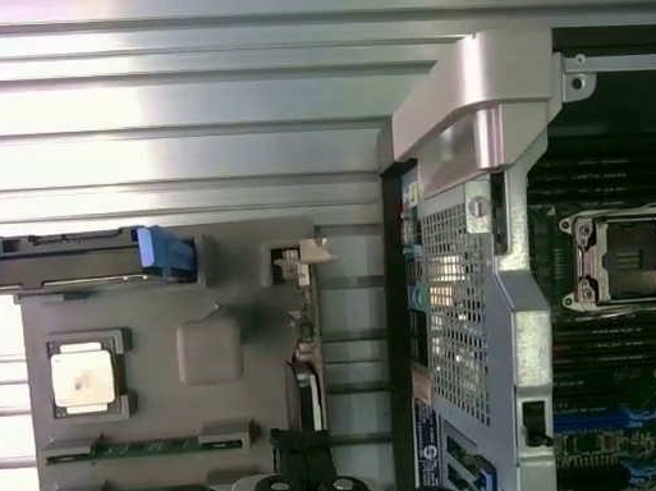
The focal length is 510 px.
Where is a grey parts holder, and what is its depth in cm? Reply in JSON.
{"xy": [211, 349], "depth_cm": 23.2}
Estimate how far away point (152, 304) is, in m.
0.367
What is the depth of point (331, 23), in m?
0.377
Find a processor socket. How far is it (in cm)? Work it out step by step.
Location: (627, 252)
Edge pixels: (623, 210), (627, 311)
Size in pixels = sqrt((627 - 623)**2 + (311 - 210)**2) = 101 px
True size ~ 7.4 cm
Distance = focal length * true size / size in pixels = 510 * 7.4 / 101 = 37.4 cm
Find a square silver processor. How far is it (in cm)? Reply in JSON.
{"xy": [79, 379], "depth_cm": 35.3}
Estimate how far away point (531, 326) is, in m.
0.213
